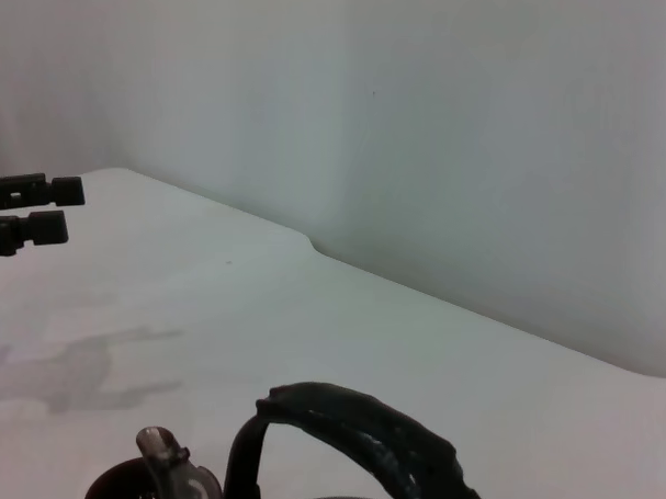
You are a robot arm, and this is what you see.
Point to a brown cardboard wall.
I can't answer that: there isn't a brown cardboard wall in the photo.

Find a pale wall and give the pixel.
(426,131)

